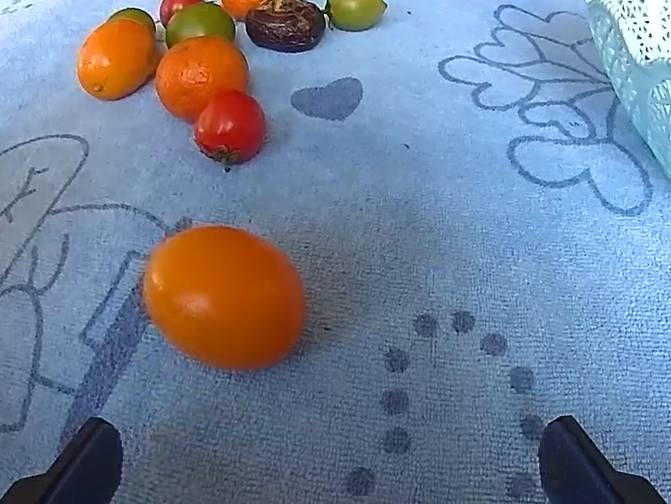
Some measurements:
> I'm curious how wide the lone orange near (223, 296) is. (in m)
about 0.043 meters
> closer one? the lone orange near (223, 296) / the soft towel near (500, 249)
the lone orange
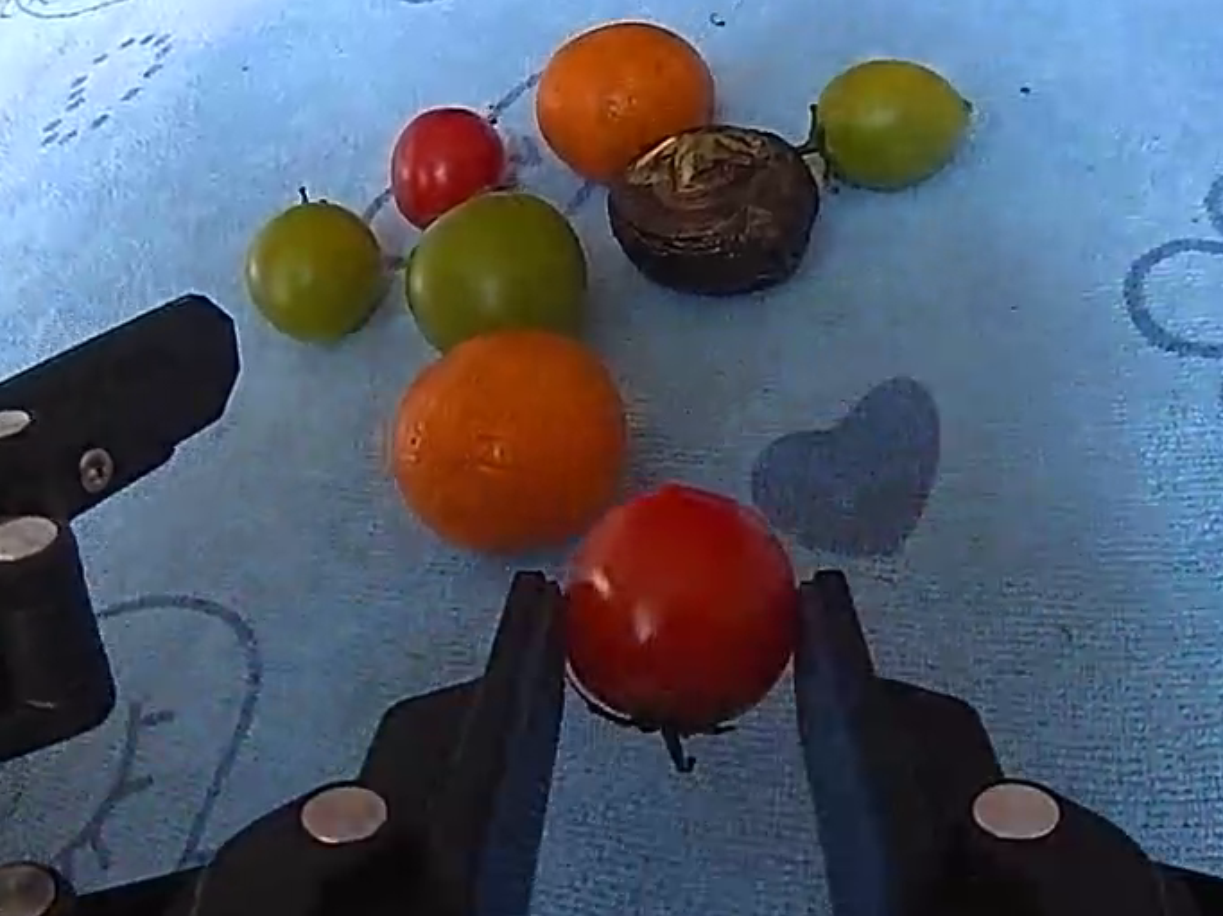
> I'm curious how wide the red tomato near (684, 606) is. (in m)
about 0.026 meters
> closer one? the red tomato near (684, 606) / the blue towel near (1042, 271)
the red tomato
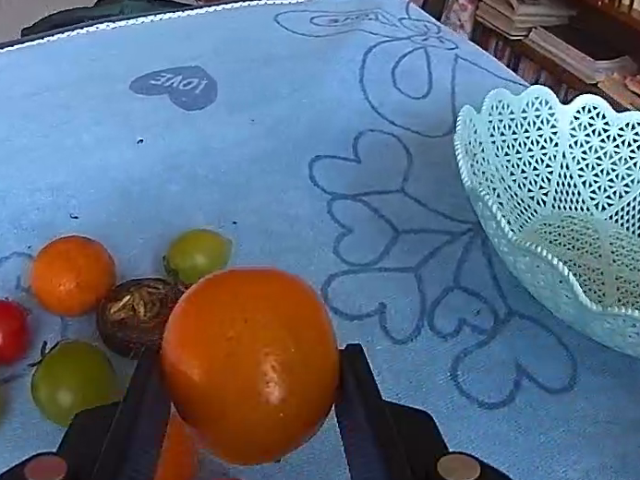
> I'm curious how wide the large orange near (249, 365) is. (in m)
about 0.035 meters
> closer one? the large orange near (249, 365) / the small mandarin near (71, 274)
the large orange
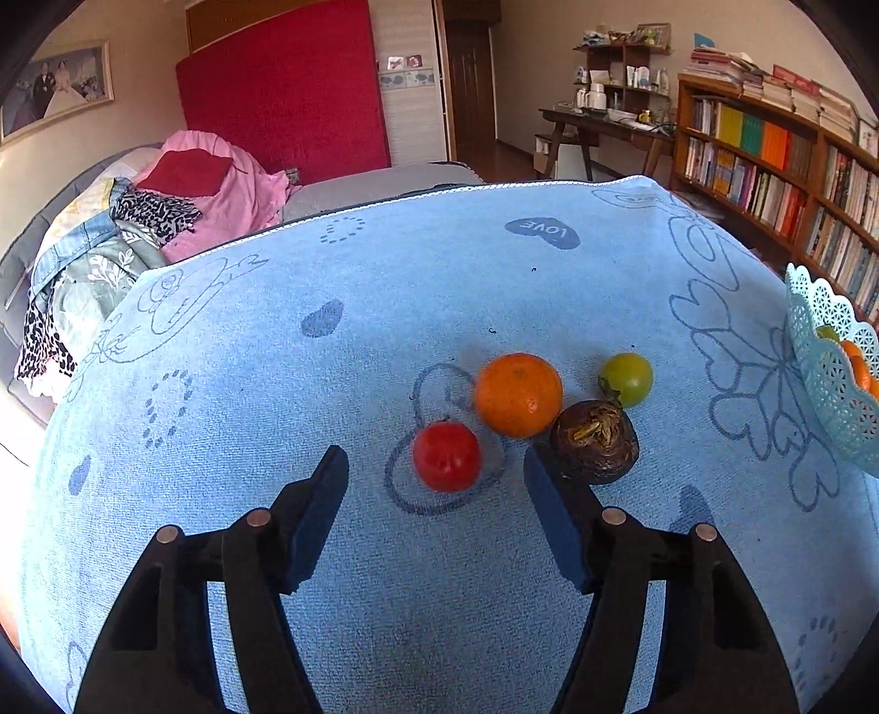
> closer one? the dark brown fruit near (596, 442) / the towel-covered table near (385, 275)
the dark brown fruit
